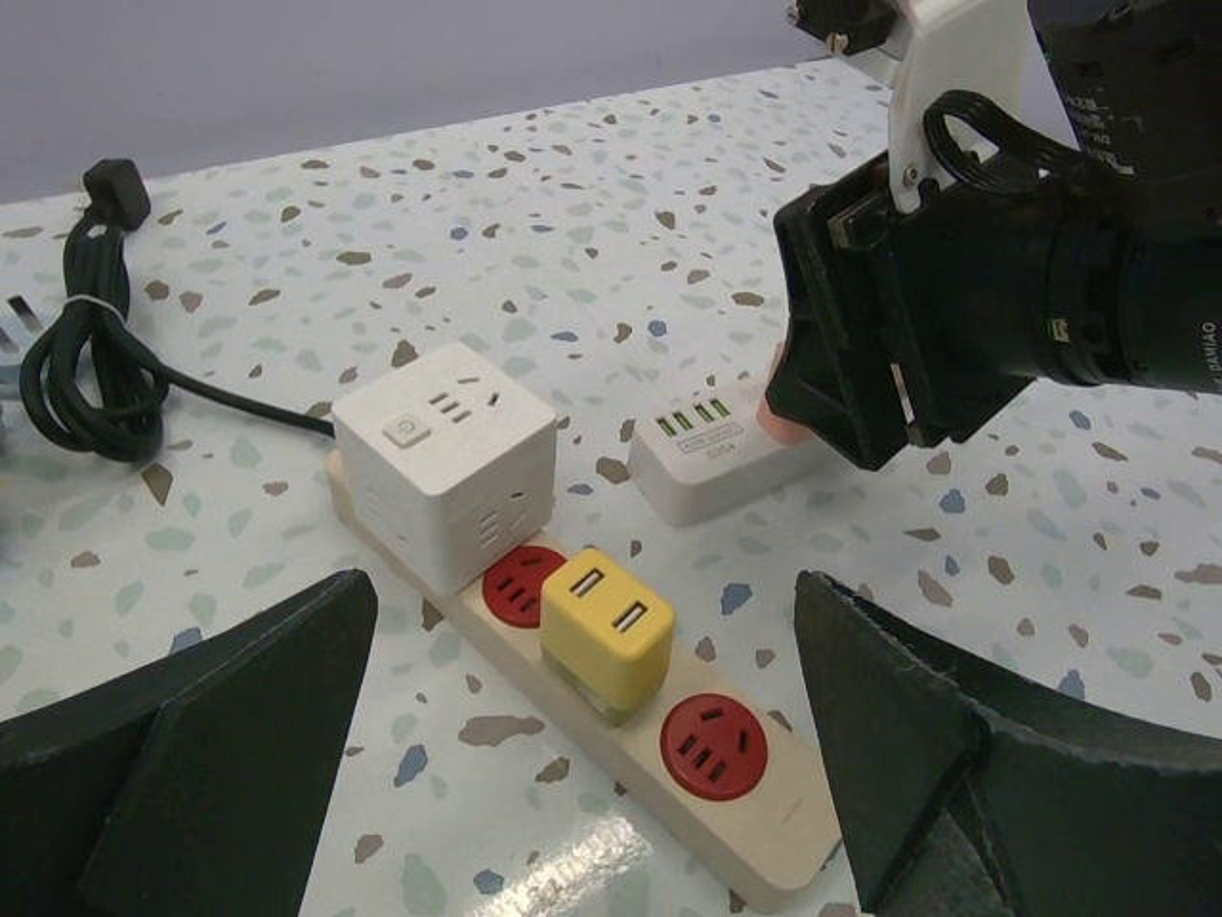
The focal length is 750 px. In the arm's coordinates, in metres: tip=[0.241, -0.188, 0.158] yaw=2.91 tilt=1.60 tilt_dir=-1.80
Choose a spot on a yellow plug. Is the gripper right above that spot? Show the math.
Yellow plug: at (604, 625)
Going straight down, the gripper lands at: (564, 833)
Error right in the picture ~ 0.008 m
Error up in the picture ~ 0.035 m
Picture right, in the arm's axes = (cos(yaw), sin(yaw)) = (cos(2.91), sin(2.91)) = (-0.973, 0.230)
Picture up, in the arm's axes = (-sin(yaw), cos(yaw)) = (-0.230, -0.973)
Move = error right * picture right + error up * picture up = 0.008 * (-0.973, 0.230) + 0.035 * (-0.230, -0.973) = (-0.016, -0.032) m
Goal = tip + move = (0.241, -0.188) + (-0.016, -0.032) = (0.225, -0.220) m
Length of the move = sqrt((-0.016)**2 + (-0.032)**2) = 0.036 m
Lined up (within 0.02 m)? 0.036 >= 0.02, so no
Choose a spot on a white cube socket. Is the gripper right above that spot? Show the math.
White cube socket: at (447, 447)
Going straight down, the gripper lands at: (564, 833)
Error right in the picture ~ -0.046 m
Error up in the picture ~ 0.091 m
Picture right, in the arm's axes = (cos(yaw), sin(yaw)) = (cos(2.91), sin(2.91)) = (-0.973, 0.230)
Picture up, in the arm's axes = (-sin(yaw), cos(yaw)) = (-0.230, -0.973)
Move = error right * picture right + error up * picture up = -0.046 * (-0.973, 0.230) + 0.091 * (-0.230, -0.973) = (0.024, -0.099) m
Goal = tip + move = (0.241, -0.188) + (0.024, -0.099) = (0.265, -0.287) m
Length of the move = sqrt(0.024**2 + (-0.099)**2) = 0.102 m
Lined up (within 0.02 m)? 0.102 >= 0.02, so no
